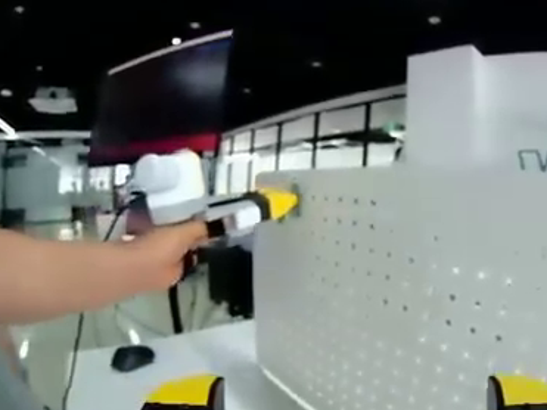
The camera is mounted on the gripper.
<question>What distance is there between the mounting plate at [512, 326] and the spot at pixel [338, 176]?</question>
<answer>Looks like 0.251 m.</answer>
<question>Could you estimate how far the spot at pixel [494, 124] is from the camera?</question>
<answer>Its depth is about 2.157 m.</answer>
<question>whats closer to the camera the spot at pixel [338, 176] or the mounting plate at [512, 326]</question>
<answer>Closer: the mounting plate at [512, 326]</answer>
